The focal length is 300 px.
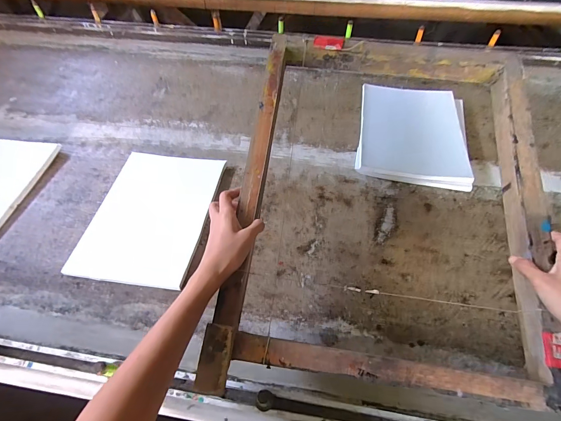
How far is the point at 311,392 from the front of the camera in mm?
397

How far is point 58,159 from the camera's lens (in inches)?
25.39

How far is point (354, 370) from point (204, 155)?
50.1cm

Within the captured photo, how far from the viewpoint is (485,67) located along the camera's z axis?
0.493m

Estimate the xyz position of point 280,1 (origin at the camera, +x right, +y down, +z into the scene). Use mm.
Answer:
(-1, -767, 1126)

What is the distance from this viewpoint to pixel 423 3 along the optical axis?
1059 millimetres

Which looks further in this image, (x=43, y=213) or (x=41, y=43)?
(x=41, y=43)

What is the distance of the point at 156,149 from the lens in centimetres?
65.9

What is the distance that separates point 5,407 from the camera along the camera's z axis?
1259 mm

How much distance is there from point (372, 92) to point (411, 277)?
1.428 ft

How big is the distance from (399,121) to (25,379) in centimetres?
76.4

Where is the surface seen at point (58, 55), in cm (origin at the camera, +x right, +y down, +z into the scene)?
(-65.2, -45.4, 89.2)

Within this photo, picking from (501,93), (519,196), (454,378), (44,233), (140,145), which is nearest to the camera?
(454,378)

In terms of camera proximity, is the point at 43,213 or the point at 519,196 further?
the point at 43,213

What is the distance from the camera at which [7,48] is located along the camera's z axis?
914mm

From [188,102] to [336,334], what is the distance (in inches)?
24.90

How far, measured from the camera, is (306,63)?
53.4 centimetres

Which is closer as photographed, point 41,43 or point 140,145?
point 140,145

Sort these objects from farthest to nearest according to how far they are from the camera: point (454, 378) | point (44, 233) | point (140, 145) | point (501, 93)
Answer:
1. point (140, 145)
2. point (44, 233)
3. point (501, 93)
4. point (454, 378)

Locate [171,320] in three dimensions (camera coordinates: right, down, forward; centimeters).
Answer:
(-11.1, 11.2, 30.7)

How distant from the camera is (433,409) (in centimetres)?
38.3

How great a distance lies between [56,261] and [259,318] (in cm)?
35.7

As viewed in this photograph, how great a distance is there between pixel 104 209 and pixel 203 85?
0.425 meters
